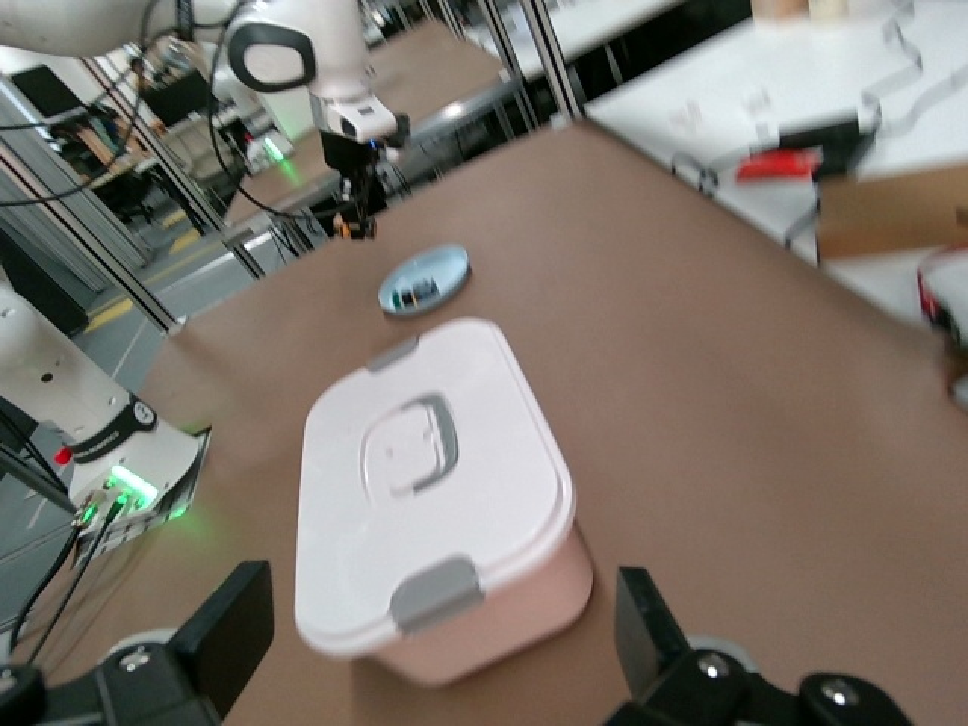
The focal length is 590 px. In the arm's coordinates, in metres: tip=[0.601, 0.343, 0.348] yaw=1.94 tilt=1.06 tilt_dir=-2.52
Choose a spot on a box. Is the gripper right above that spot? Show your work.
Box: at (431, 484)
Where the gripper would land: below the picture
Gap right in the picture ≈ -0.125 m
Gap up in the picture ≈ 0.224 m
Picture right, in the arm's axes = (cos(yaw), sin(yaw)) = (cos(1.94), sin(1.94)) = (-0.361, 0.933)
Picture up, in the arm's axes = (-sin(yaw), cos(yaw)) = (-0.933, -0.361)
Move = gap right × picture right + gap up × picture up = -0.125 × (-0.361, 0.933) + 0.224 × (-0.933, -0.361) = (-0.164, -0.197) m
Goal = tip + move = (0.601, 0.343) + (-0.164, -0.197) = (0.437, 0.146) m
Distance to move = √((-0.164)² + (-0.197)²) = 0.256 m
Lined up (within 0.02 m)? 0.256 ≥ 0.02, so no
